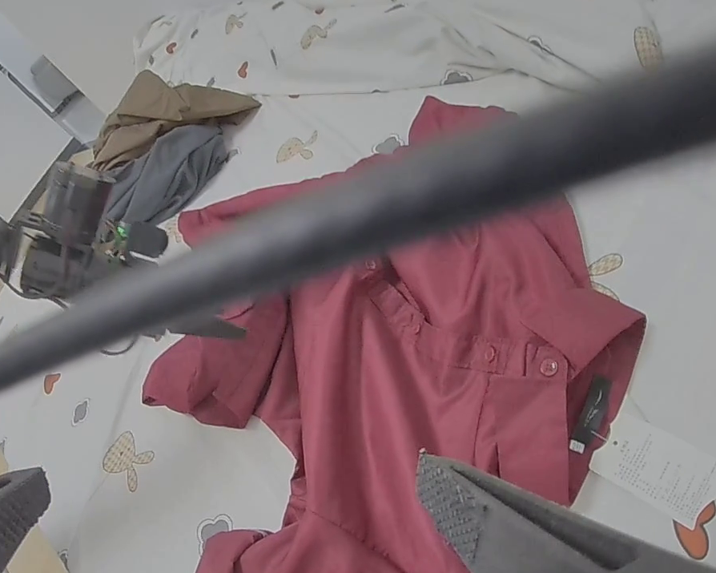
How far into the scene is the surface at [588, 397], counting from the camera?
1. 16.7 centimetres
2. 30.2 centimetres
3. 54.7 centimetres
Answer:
2
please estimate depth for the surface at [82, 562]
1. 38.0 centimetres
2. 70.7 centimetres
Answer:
1
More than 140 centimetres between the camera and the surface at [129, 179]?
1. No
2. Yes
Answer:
1
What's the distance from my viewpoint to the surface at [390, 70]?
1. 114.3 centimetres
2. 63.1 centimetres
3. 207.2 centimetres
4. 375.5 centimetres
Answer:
2
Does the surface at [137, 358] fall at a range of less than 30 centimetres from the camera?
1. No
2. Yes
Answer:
1
